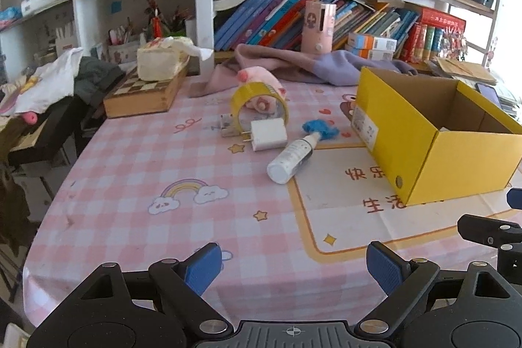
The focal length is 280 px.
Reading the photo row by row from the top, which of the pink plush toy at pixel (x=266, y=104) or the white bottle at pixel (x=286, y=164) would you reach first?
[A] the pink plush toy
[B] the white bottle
[A] the pink plush toy
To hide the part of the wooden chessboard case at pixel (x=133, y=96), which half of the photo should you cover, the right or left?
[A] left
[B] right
[A] left
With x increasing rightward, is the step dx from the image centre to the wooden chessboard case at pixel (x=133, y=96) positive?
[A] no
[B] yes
[A] no
